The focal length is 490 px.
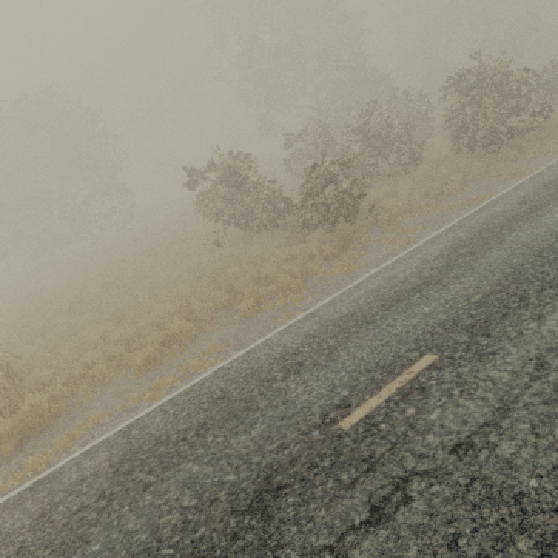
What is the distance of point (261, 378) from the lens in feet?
25.1

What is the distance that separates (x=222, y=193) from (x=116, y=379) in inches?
425

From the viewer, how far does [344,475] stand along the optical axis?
4.89m

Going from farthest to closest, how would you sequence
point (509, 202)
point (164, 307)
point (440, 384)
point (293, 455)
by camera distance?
1. point (164, 307)
2. point (509, 202)
3. point (440, 384)
4. point (293, 455)

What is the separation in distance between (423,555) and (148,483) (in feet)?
11.2

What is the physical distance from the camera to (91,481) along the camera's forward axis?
247 inches

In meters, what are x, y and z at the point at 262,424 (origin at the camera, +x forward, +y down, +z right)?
(6.27, 1.92, -0.23)

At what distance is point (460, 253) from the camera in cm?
1018

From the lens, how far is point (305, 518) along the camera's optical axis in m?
4.47

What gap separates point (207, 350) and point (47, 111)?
107 feet

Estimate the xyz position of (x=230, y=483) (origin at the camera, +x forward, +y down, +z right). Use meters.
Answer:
(5.29, 2.29, -0.55)

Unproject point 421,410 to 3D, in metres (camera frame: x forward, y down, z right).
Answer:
(5.55, 1.50, 1.58)

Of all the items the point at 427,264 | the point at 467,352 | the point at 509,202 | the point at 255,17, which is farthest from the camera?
the point at 255,17

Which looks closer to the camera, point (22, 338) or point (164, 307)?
point (164, 307)

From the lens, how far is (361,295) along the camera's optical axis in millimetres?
9834

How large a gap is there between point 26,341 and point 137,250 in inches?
464

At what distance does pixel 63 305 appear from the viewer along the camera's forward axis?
62.5ft

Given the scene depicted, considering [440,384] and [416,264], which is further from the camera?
[416,264]

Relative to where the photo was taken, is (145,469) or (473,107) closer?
(145,469)

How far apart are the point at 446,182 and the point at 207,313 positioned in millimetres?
10059
